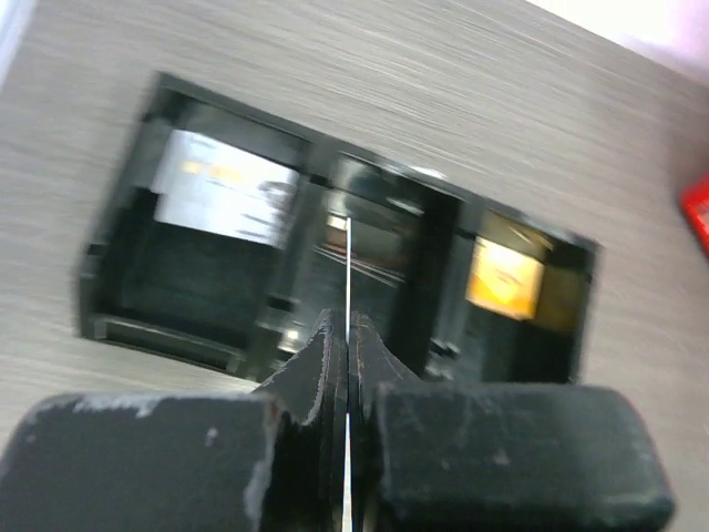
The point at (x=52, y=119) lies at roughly 332mm from the camera.
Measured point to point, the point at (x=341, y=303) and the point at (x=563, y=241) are 191mm apart.
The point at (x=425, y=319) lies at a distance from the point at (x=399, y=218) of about 100mm.
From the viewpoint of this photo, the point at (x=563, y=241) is 357mm away.
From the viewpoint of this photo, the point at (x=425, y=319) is 328mm away.
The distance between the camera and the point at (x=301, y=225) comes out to 293mm.
